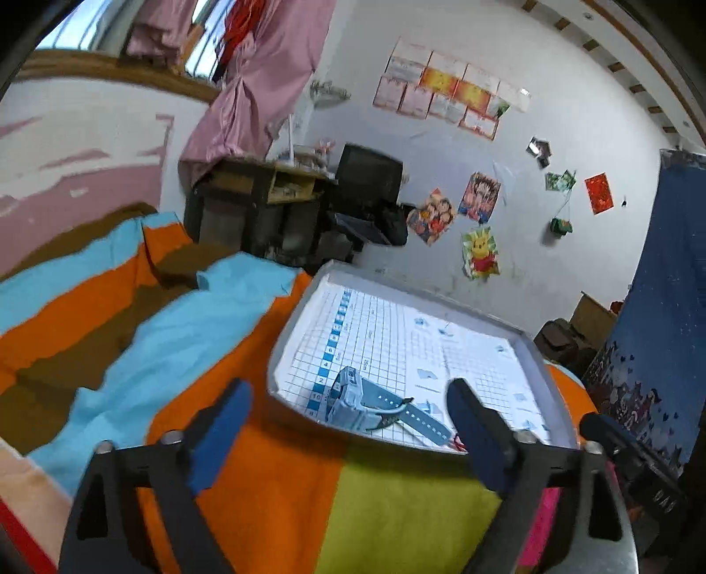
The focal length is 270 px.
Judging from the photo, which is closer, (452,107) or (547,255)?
(452,107)

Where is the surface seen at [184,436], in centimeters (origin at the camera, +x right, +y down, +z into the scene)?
(-5.1, 4.0, 6.6)

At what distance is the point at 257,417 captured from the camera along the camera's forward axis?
0.673ft

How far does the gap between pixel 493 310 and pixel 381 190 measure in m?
1.318

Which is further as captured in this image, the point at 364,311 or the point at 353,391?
the point at 364,311

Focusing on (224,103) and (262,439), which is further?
(224,103)

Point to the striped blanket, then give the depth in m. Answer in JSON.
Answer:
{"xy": [283, 481], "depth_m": 0.173}

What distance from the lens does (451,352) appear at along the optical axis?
1.093 feet

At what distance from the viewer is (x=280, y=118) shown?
118.5cm

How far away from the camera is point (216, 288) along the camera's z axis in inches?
16.91

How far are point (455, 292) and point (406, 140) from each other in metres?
1.239

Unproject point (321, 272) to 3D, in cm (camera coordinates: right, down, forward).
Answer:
(-3.7, -4.5, 35.2)

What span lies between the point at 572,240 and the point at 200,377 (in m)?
2.569

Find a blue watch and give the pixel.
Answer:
(373, 404)

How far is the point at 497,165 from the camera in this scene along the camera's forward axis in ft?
5.294

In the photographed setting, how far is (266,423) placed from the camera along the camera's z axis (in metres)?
0.203

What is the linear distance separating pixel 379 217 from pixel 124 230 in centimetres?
127.4

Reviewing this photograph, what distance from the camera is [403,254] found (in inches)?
79.76

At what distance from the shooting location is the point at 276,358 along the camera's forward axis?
0.212 m
